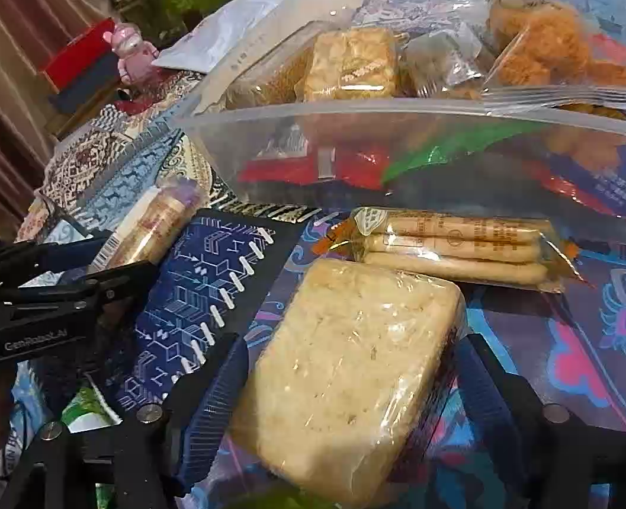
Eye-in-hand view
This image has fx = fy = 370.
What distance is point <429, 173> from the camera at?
5.6 inches.
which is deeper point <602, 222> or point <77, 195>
Farther: point <77, 195>
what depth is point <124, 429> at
Depth: 2.7 inches.
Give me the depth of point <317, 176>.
It's about 6.9 inches away.
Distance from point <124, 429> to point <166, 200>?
About 7.0 inches apart.
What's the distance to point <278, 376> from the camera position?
Maybe 4.4 inches.
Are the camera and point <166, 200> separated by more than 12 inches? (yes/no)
no
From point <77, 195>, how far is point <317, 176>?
I get 27.7 inches.
